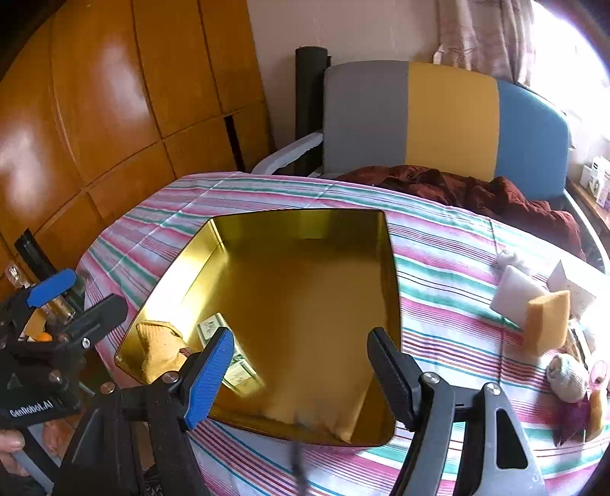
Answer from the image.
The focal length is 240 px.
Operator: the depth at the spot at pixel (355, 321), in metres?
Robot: 0.245m.
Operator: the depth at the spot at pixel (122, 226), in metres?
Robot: 0.559m.
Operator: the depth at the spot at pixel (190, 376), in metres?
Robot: 0.074m.
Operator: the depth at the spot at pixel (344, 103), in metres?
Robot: 0.807m.
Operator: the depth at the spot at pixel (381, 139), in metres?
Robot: 0.807m.
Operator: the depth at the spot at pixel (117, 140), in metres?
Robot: 0.578m.
